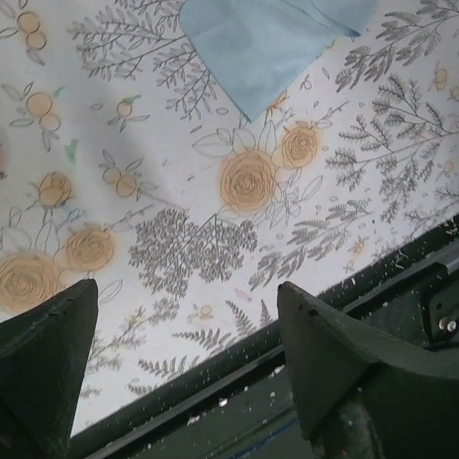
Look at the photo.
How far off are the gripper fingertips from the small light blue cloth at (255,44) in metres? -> 0.154
